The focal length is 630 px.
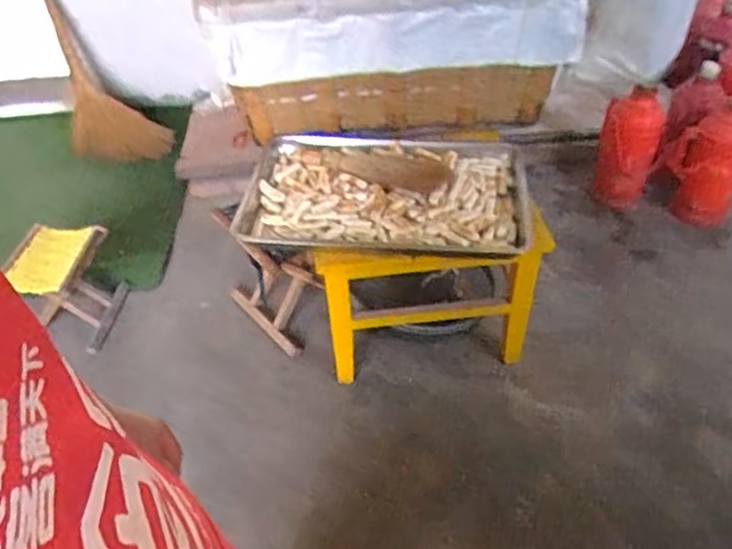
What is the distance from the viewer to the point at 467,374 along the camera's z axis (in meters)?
1.591

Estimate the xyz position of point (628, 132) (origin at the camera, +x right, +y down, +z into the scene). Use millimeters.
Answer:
(865, -467, 2078)

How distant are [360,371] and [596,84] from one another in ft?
5.697

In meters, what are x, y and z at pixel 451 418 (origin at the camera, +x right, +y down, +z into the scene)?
(0.207, 0.348, 1.520)

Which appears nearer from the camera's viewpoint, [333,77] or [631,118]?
[333,77]

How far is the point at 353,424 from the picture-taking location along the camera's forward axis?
4.932ft

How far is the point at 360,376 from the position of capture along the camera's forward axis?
5.033 ft

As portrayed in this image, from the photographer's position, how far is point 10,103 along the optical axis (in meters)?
2.394

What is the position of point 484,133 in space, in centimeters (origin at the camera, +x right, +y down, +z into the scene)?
(29.6, -35.1, 157.2)

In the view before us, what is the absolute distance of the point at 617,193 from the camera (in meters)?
2.162

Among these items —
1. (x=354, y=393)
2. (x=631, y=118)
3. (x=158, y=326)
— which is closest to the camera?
(x=354, y=393)

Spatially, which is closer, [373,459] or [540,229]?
[540,229]

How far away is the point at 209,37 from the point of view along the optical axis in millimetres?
1336

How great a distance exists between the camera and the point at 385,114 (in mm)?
1597

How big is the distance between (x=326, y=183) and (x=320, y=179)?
0.113 feet

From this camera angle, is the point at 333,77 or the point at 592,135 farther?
the point at 592,135

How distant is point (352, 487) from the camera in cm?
140.9

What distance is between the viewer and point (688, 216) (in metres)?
2.109

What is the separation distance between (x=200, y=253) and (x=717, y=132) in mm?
1619

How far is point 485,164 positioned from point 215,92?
1.316 m

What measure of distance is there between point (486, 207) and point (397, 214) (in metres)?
0.188

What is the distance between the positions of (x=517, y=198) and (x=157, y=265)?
109.2cm

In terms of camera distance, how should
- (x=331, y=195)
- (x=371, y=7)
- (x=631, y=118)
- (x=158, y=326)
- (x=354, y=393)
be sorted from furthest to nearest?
1. (x=631, y=118)
2. (x=158, y=326)
3. (x=354, y=393)
4. (x=331, y=195)
5. (x=371, y=7)
